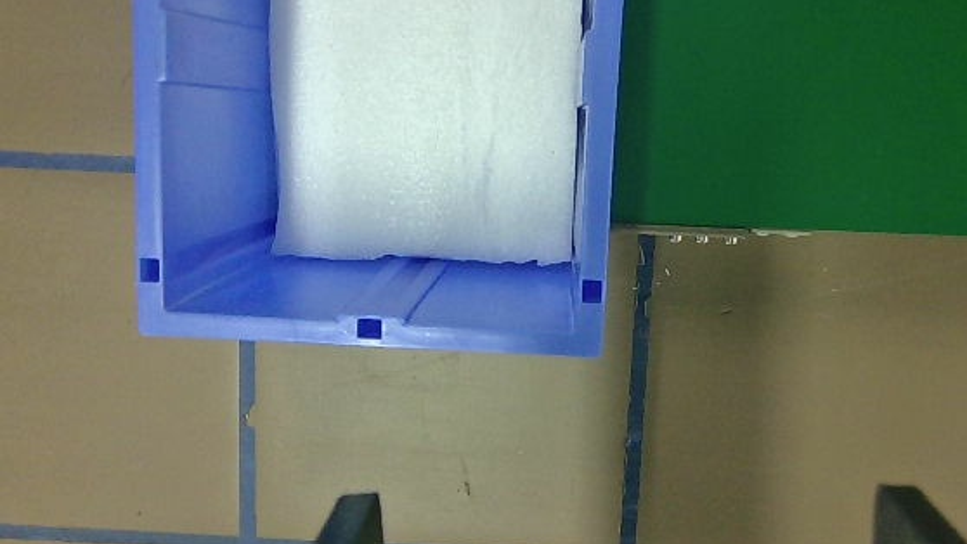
To line up with the green conveyor belt, the gripper must shift right.
The green conveyor belt appears at a camera distance of 15.7 inches.
